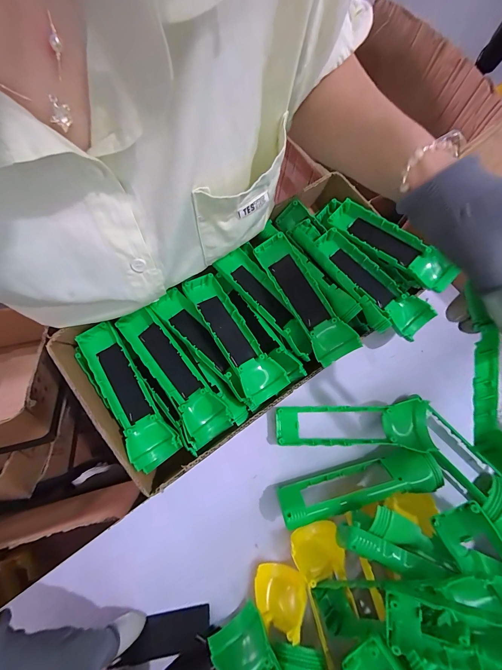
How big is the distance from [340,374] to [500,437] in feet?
0.52

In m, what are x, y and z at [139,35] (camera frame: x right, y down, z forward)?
(-0.049, -0.131, 0.125)

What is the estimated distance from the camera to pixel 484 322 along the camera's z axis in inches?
8.07

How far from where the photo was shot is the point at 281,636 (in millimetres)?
257

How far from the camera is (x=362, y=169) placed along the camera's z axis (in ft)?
0.88

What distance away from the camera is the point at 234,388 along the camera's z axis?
31.4cm

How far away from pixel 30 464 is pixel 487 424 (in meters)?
0.57

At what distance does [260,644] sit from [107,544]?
17.1 centimetres

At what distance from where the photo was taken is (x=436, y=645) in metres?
0.21

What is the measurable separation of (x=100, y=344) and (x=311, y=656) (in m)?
0.36

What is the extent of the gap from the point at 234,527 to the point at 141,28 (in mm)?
385

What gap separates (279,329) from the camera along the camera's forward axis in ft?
1.10

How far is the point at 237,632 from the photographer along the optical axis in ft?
0.86

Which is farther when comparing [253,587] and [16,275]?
[253,587]

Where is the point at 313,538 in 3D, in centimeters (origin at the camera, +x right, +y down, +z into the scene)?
(6.4, 20.7, 29.3)

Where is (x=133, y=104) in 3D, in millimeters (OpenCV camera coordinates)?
(-60, -118, 147)

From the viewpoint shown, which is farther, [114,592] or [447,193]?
[114,592]

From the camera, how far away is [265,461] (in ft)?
1.07

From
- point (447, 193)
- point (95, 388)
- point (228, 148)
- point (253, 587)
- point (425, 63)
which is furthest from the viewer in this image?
point (425, 63)

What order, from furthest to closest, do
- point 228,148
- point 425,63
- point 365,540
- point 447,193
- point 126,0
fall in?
point 425,63, point 365,540, point 228,148, point 447,193, point 126,0

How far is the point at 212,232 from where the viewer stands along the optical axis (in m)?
0.25

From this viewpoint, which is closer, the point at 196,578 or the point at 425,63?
the point at 196,578

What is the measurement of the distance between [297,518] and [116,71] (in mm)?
348
